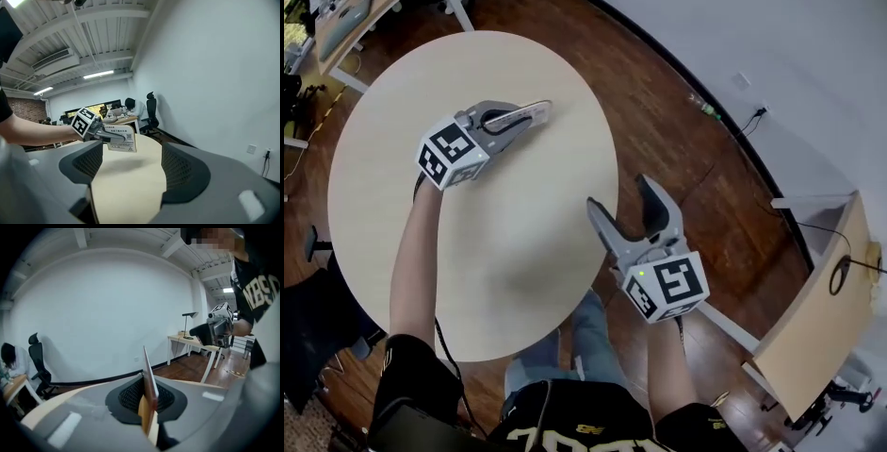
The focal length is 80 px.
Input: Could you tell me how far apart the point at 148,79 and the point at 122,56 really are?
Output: ~1.24 m
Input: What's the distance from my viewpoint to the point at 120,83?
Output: ~4.06 m
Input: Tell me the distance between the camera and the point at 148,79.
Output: ~2.24 m
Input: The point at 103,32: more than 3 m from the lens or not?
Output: no
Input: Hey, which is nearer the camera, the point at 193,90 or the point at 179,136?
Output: the point at 193,90
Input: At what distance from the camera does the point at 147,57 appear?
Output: ~1.87 m
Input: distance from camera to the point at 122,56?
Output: ~2.32 m
